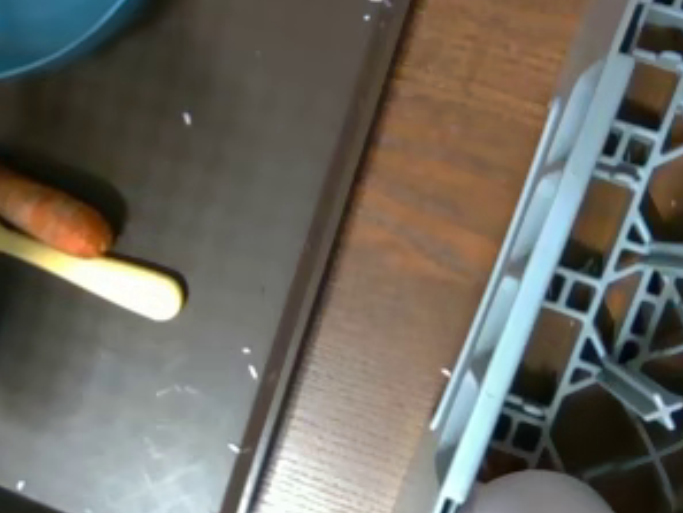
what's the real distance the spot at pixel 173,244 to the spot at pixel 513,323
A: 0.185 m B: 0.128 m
A
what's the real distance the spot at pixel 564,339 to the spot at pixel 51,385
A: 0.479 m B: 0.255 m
B
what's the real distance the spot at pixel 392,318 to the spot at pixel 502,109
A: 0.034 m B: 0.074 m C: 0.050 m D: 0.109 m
D
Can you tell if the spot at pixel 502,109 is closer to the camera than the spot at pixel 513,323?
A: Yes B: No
B
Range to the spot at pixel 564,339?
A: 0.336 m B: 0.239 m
A
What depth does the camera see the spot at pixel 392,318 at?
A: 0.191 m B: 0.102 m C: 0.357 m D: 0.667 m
C
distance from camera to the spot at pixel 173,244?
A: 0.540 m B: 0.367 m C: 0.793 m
B
